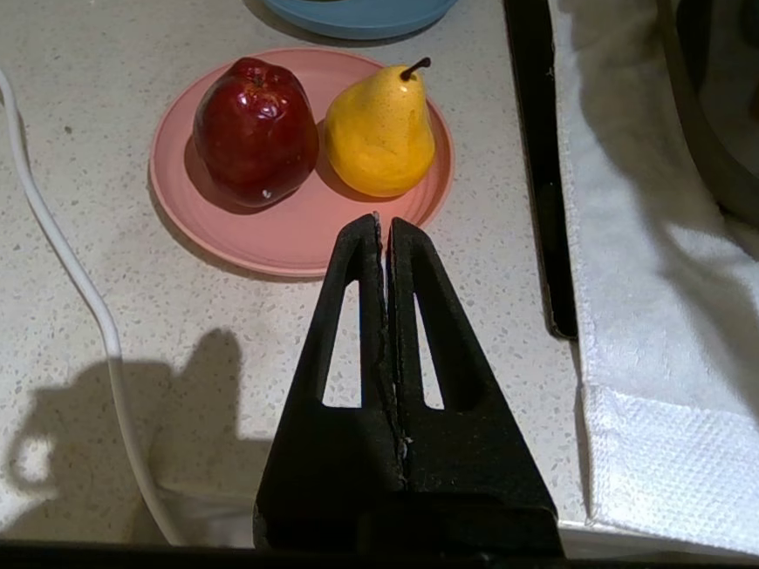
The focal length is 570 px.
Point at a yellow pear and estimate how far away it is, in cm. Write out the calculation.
Position in the image: (376, 123)
Endpoints: (376, 72), (382, 197)
Size in pixels = sqrt((382 - 376)^2 + (197 - 72)^2) = 125 px
Physical size: about 7.8 cm
Depth = focal length * physical size / size in pixels = 570 * 7.8 / 125 = 35.6 cm
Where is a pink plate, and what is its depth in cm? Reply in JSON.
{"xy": [275, 240], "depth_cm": 36.2}
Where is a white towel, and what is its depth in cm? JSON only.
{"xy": [728, 319], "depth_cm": 33.8}
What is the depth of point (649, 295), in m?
0.35
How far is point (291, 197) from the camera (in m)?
0.38
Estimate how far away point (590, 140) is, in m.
0.41
